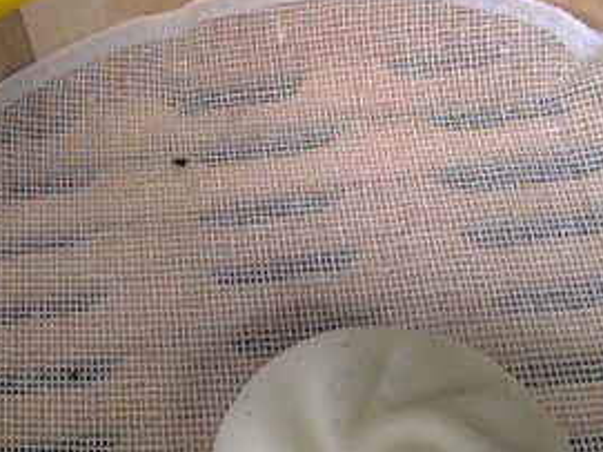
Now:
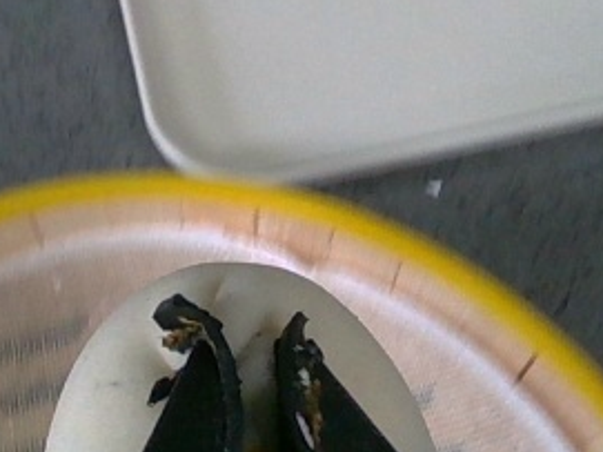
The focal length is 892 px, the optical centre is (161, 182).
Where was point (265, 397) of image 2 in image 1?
on the gripper
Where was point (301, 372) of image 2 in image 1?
on the gripper
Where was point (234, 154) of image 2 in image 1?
out of view
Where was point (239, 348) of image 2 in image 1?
on the gripper
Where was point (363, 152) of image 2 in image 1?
out of view
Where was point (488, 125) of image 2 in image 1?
out of view
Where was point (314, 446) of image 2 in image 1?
on the gripper
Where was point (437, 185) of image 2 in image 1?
out of view
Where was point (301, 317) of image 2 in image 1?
on the gripper
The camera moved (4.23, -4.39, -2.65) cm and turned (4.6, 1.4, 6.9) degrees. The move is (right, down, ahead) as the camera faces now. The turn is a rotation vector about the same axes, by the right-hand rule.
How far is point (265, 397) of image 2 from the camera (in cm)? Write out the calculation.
In image 1: it moves with the camera, so can't triangulate
Depth: about 8.6 cm
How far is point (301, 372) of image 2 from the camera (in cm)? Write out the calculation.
In image 1: it moves with the camera, so can't triangulate
Depth: about 8.8 cm
